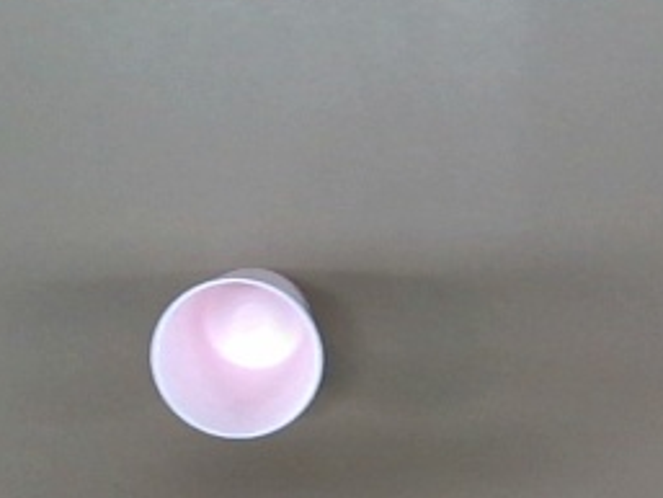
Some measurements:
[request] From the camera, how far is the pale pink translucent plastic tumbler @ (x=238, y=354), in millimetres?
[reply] 538 mm.
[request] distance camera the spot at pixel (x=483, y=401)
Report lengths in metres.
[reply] 0.543 m.
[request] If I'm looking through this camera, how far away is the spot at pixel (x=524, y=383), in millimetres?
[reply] 540 mm.
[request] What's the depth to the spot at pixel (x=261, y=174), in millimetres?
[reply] 526 mm.
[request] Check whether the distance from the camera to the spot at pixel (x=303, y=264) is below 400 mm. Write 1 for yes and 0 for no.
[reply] 0
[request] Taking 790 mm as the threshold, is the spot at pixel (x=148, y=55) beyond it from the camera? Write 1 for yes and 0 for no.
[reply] 0
